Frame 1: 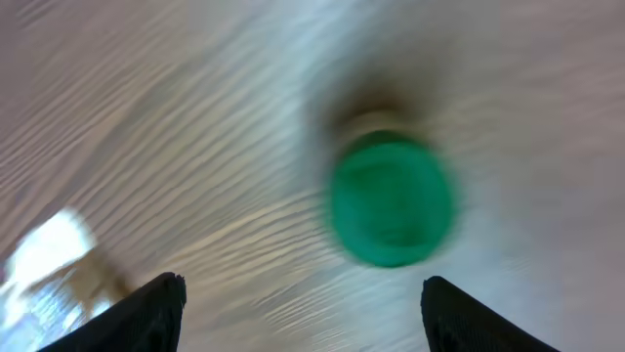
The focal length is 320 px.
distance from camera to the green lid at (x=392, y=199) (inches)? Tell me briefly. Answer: Looks like 6.3 in.
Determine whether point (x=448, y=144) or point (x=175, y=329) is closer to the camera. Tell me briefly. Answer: Point (x=175, y=329), by the look of it.
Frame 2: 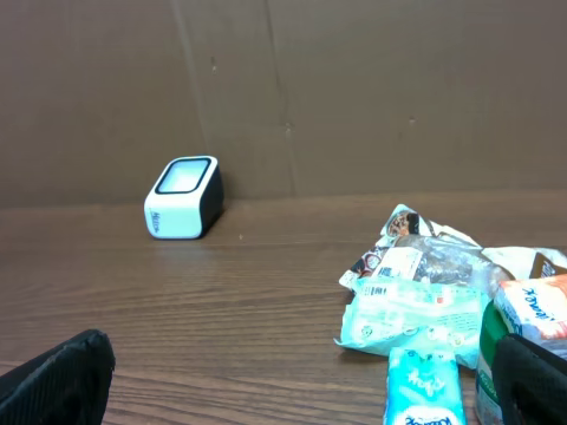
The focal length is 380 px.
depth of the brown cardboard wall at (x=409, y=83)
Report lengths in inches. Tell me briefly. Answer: It's about 21.0 in away.
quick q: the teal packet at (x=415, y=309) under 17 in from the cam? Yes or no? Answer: yes
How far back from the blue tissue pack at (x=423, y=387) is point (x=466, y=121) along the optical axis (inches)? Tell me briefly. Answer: About 11.1 in.
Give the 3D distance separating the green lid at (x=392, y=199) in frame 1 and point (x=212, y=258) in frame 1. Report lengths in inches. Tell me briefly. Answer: approx 7.2 in
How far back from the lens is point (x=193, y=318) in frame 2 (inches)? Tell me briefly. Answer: Around 16.0 in.
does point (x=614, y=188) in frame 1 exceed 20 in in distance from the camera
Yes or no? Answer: no
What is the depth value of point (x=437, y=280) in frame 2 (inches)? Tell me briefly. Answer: Point (x=437, y=280) in frame 2 sits about 14.3 in away.
